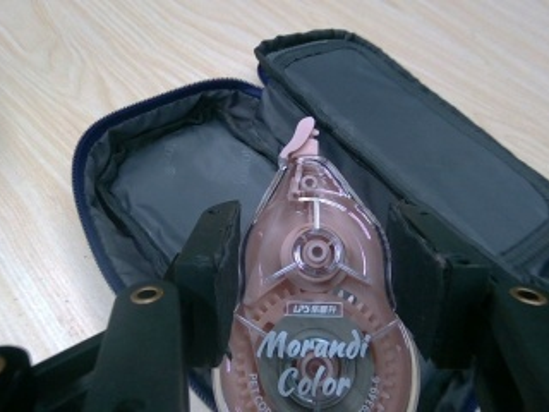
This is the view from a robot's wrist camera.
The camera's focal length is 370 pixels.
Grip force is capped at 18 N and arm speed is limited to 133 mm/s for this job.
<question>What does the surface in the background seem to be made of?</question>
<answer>It seems to be made of light-coloured wood or a wood-grain laminate.</answer>
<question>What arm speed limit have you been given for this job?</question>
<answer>133 mm/s</answer>
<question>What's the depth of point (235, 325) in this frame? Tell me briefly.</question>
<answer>Looks like 8.8 centimeters.</answer>
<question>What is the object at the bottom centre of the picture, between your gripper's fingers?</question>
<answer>It is a pink, see-through correction tape dispenser.</answer>
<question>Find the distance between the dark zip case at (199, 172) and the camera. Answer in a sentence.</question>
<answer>It's 23.4 centimeters away.</answer>
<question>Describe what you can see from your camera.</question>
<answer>Your black gripper fingers are on either side of a pink correction tape dispenser, above an open dark zip pouch lying on a light wood-grain surface.</answer>
